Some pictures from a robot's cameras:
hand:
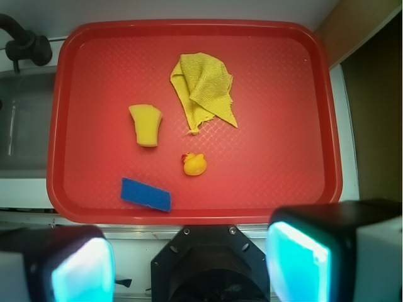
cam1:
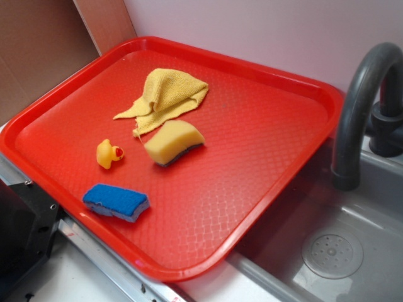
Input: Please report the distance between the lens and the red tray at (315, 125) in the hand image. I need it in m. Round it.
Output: 0.31 meters.
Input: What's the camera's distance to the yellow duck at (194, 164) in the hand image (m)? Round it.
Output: 0.28 meters.
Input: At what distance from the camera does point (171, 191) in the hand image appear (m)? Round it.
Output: 0.29 meters.
